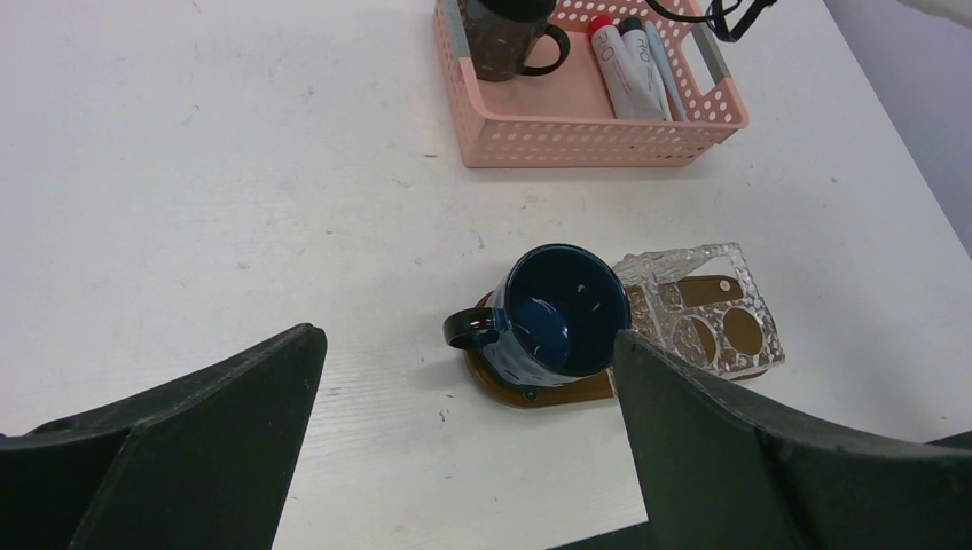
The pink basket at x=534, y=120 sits 306mm from the gripper's fingertips.
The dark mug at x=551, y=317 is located 254mm from the end effector's fingertips.
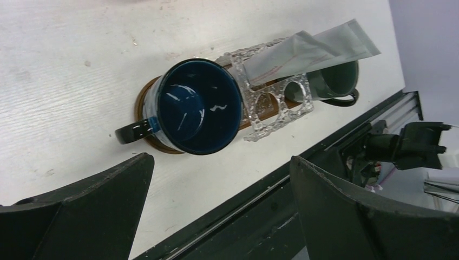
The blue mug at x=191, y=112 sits 157mm from the gripper's fingertips.
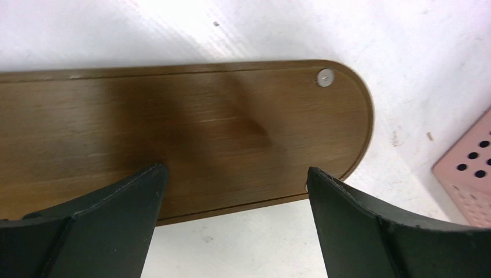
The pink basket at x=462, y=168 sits 229mm from the gripper's fingertips.
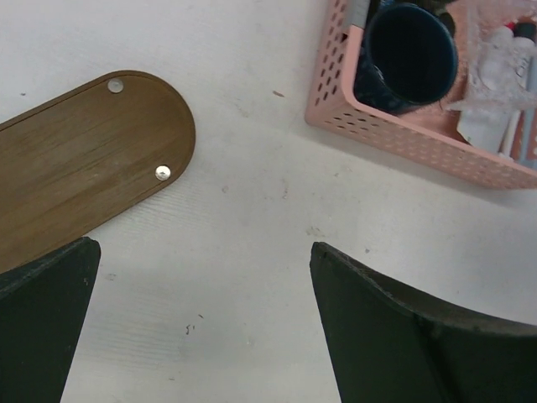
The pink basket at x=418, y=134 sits 257mm from the gripper's fingertips.
